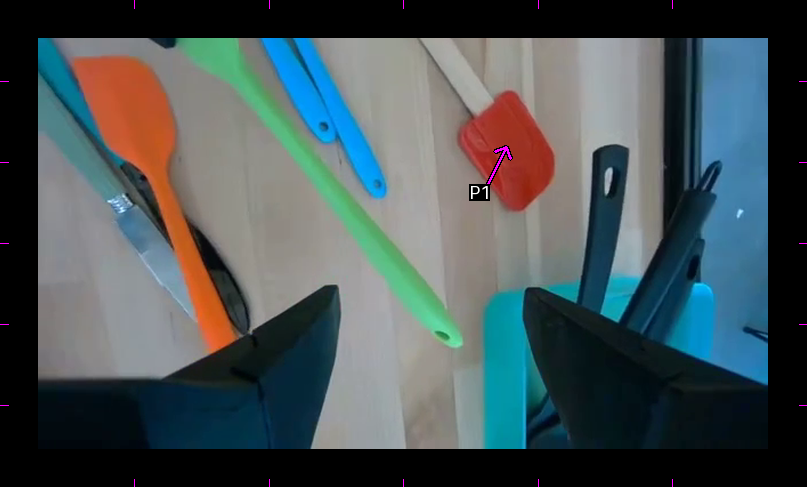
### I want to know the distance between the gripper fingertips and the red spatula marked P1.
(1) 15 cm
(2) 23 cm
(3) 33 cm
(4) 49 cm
(2)

